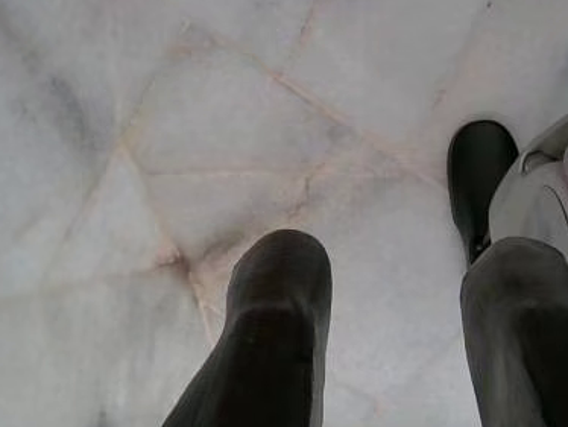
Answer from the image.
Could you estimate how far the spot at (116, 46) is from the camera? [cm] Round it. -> approximately 65 cm
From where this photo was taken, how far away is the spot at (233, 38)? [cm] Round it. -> approximately 63 cm
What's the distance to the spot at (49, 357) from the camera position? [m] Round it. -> approximately 0.72 m
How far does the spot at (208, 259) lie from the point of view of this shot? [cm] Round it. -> approximately 66 cm
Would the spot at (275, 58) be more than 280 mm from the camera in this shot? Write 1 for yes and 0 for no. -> 1
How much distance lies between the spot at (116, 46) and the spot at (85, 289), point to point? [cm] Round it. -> approximately 26 cm
